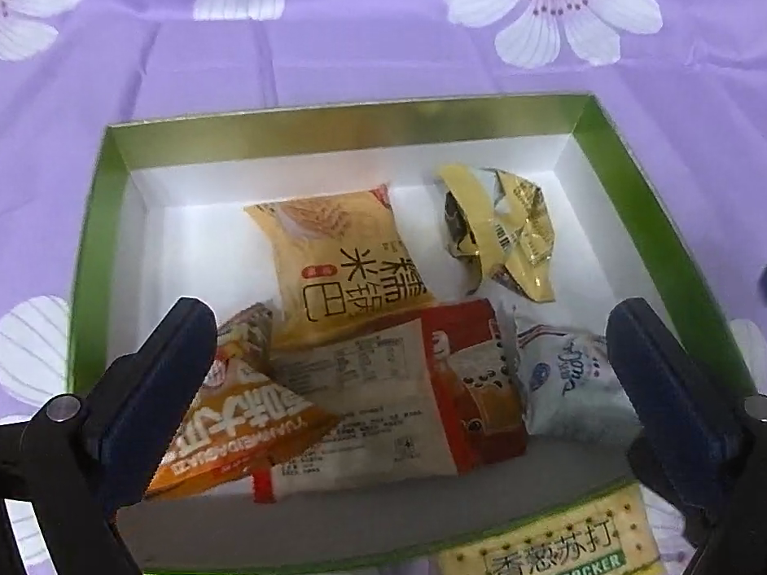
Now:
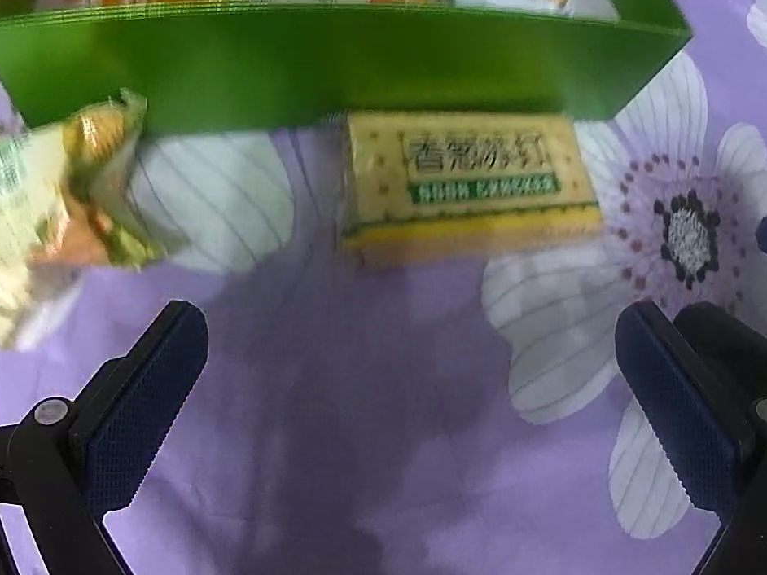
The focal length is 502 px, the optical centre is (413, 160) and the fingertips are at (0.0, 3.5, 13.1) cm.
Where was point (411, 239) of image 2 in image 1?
out of view
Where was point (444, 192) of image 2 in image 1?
out of view
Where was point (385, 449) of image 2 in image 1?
out of view
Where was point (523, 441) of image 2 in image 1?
out of view
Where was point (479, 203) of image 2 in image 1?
out of view
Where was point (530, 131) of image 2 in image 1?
[600, 515]
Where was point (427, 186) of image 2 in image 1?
out of view
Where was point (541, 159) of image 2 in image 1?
[610, 538]
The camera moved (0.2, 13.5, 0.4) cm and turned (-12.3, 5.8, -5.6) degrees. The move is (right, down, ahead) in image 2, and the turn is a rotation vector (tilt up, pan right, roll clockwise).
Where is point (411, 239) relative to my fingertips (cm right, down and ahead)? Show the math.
In image 1: out of view, so can't triangulate
Estimated depth ≈ 16.8 cm
Right of the camera = (x - centre x) * depth / focal length = (411 - 413) * 16.8 / 502 = -0.1 cm
Down from the camera = (y - centre y) * depth / focal length = (239 - 160) * 16.8 / 502 = 2.6 cm
Offset = (right, down, depth) - fingertips = (-0.1, 2.6, 16.8) - (0.0, 3.5, 13.1) = (-0.1, -0.9, 3.7) cm
Would closing now pinch that exact spot? no
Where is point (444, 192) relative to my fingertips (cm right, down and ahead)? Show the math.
In image 1: out of view, so can't triangulate
Estimated depth ≈ 17.9 cm
Right of the camera = (x - centre x) * depth / focal length = (444 - 413) * 17.9 / 502 = 1.1 cm
Down from the camera = (y - centre y) * depth / focal length = (192 - 160) * 17.9 / 502 = 1.1 cm
Offset = (right, down, depth) - fingertips = (1.1, 1.1, 17.9) - (0.0, 3.5, 13.1) = (1.1, -2.4, 4.8) cm
Would closing now pinch that exact spot? no
